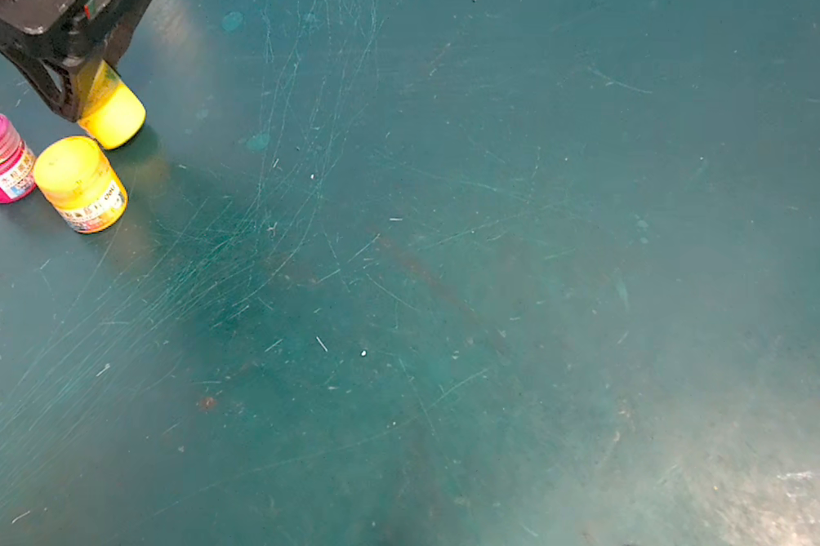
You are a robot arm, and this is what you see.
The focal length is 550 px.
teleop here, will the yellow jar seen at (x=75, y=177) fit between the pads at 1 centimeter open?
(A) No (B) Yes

A

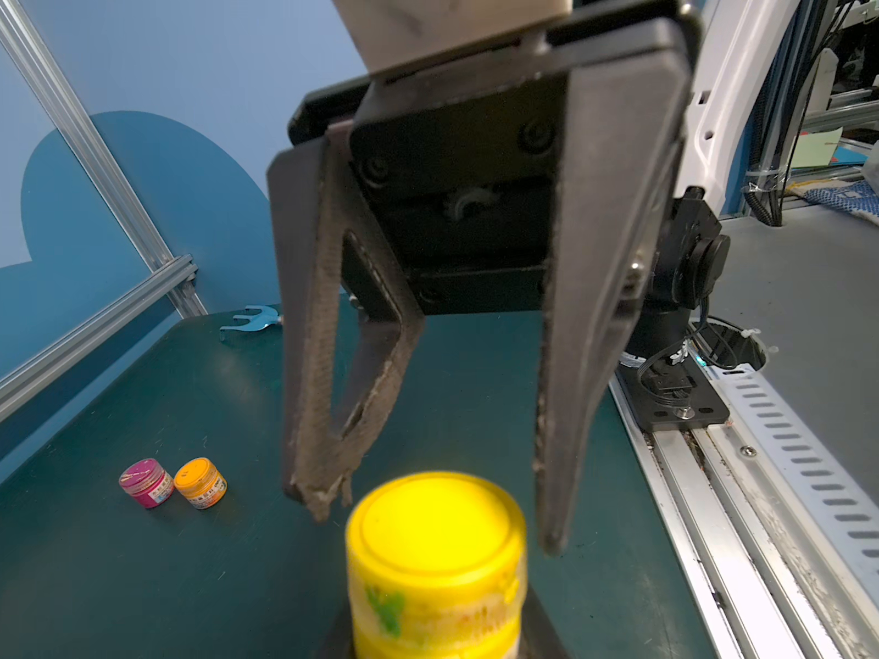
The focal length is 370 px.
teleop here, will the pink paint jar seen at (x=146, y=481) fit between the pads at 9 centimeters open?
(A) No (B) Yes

B

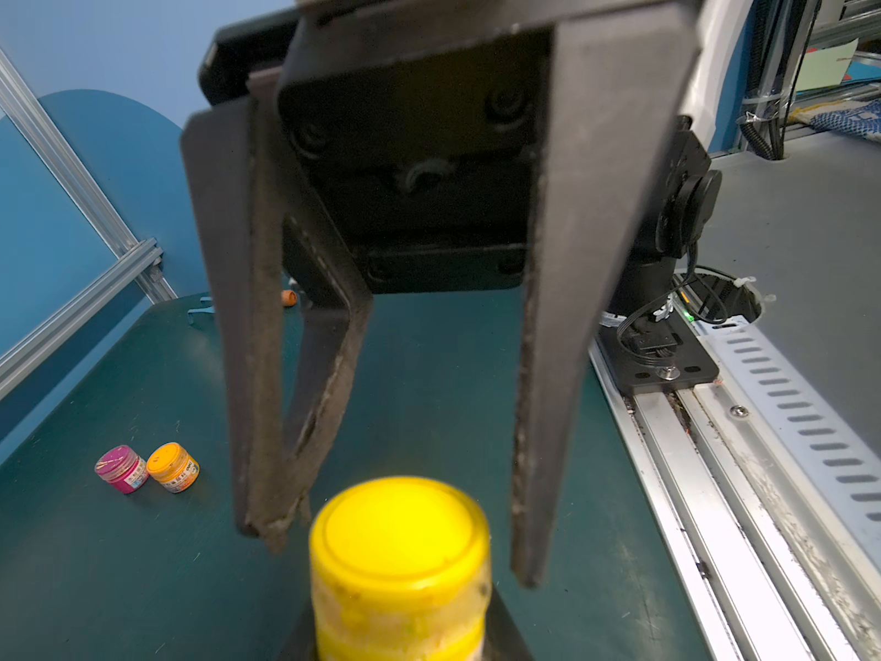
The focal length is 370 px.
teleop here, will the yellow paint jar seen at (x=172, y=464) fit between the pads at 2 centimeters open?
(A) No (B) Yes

A

